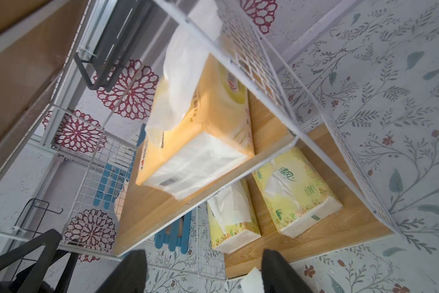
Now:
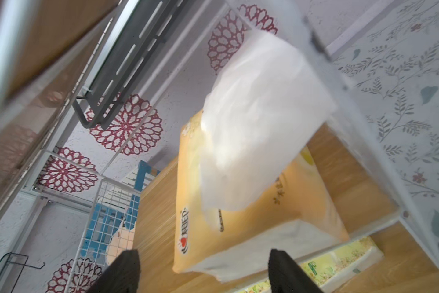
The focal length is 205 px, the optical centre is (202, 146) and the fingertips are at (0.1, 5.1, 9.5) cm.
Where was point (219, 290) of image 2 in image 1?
[177, 206]
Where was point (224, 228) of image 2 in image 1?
[163, 145]
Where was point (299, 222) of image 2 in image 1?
[204, 133]
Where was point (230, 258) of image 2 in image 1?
[174, 173]
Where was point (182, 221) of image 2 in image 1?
[145, 148]
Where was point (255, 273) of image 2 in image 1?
[199, 190]
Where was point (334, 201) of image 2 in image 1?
[253, 133]
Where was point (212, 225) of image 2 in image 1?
[157, 144]
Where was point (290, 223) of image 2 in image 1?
[198, 134]
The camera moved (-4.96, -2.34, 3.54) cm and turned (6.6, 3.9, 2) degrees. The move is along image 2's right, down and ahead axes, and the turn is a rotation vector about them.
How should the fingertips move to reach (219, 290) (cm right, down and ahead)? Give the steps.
Match in image 1: (177, 206)
Lens distortion: small
Corrected for the turn = (177, 206) rotated by (-6.6, -3.9, -2) degrees = (164, 235)
Disparity in x = 164 - 219 = -55 px
Pixels from centre = 164 - 202 = -38 px
Depth = (focal length × move right - pixels from centre × move ahead) / disparity = (205 × (-4.96) - (-38) × 3.54) / (-55) = (-1016.8 - (-134.52)) / (-55) = -882.28 / (-55) = 16.0 cm
Right of the camera ≈ 1.3 cm
Down from the camera ≈ 10.4 cm
Offset = (right, down, depth) - fingertips = (1.3, 10.4, 16.0) - (0.1, 5.1, 9.5) = (1.2, 5.3, 6.5) cm
Is that point where the fingertips would close? no
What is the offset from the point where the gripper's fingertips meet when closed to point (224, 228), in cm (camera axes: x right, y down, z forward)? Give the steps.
Match in image 1: (163, 145)
Lens distortion: small
Corrected for the turn = (163, 145) rotated by (-6.6, -3.9, -2) degrees = (148, 171)
Disparity in x = 148 - 224 = -76 px
Pixels from centre = 148 - 202 = -54 px
Depth = (focal length × move right - pixels from centre × move ahead) / disparity = (205 × (-4.96) - (-54) × 3.54) / (-76) = (-1016.8 - (-191.16)) / (-76) = -825.64 / (-76) = 10.9 cm
Right of the camera ≈ 1.1 cm
Down from the camera ≈ 4.0 cm
Offset = (right, down, depth) - fingertips = (1.1, 4.0, 10.9) - (0.1, 5.1, 9.5) = (1.0, -1.1, 1.4) cm
Is that point where the fingertips would close? no
